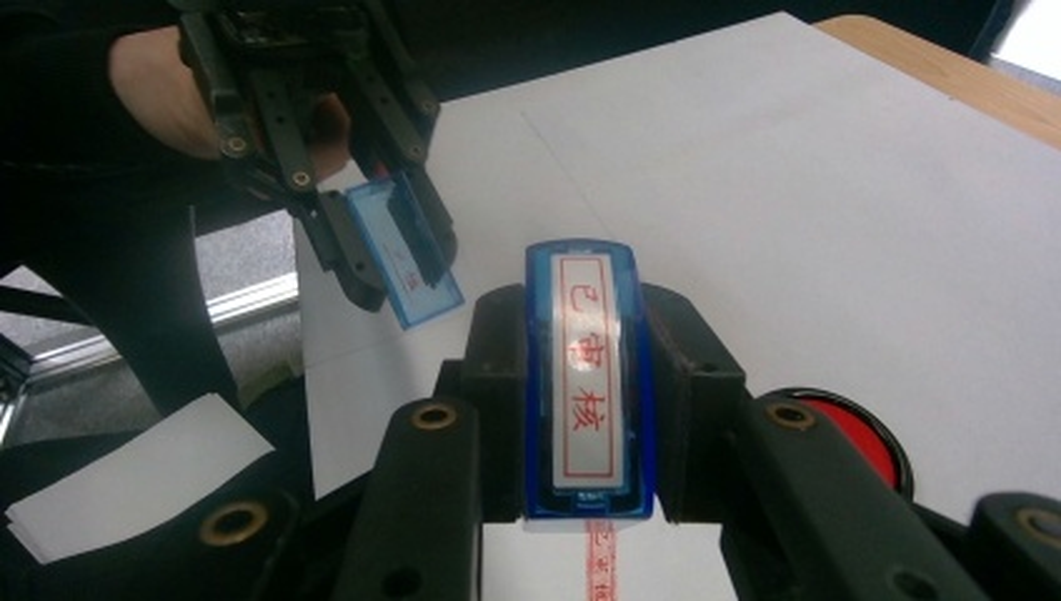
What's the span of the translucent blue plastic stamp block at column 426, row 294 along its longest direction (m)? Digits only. 0.051
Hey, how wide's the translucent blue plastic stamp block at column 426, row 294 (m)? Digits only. 0.021
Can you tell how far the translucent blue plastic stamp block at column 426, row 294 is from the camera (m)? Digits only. 0.186
